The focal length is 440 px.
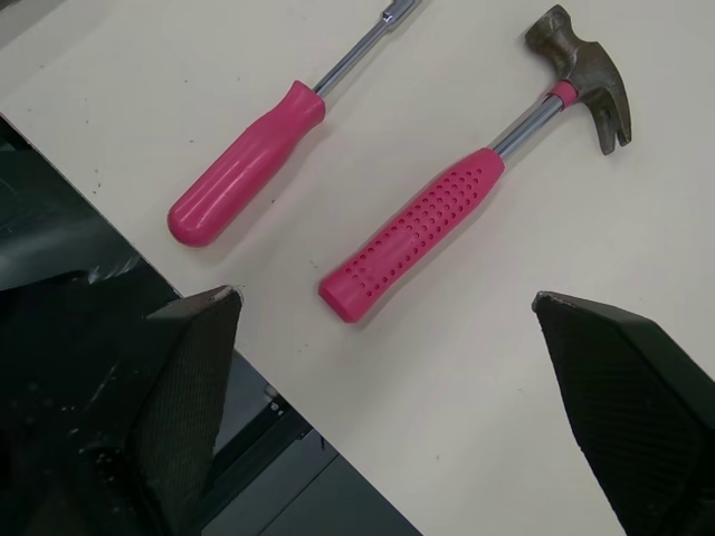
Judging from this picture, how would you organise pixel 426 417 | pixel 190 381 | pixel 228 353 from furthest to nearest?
pixel 426 417
pixel 228 353
pixel 190 381

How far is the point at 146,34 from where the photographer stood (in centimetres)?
20.1

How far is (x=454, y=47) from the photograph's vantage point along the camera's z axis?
8.45 inches

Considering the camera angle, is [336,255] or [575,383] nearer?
[575,383]

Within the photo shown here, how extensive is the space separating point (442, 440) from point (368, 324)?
0.200 feet

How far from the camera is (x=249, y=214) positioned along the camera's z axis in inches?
7.81

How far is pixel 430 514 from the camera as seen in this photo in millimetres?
189

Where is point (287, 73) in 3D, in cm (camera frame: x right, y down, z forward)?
(-3.3, -9.5, 20.8)

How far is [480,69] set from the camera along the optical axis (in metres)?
0.214

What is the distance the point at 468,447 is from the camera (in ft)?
0.632

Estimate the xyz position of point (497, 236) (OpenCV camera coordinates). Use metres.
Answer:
(0.066, -0.017, 0.204)

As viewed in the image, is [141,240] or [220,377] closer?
[220,377]

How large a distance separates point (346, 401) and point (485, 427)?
0.206 feet

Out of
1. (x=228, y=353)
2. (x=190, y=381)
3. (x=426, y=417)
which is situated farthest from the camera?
(x=426, y=417)

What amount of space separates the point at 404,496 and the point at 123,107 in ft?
0.708

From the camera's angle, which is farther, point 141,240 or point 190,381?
point 141,240

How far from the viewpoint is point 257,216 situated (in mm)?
199

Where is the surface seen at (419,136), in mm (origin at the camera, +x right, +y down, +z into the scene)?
(30, -65, 209)

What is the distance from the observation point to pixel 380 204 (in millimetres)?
204

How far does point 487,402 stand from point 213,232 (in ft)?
0.463

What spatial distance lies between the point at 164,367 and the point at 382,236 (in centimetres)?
13.7

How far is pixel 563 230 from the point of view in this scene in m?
0.206

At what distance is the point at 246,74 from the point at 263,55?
0.041ft
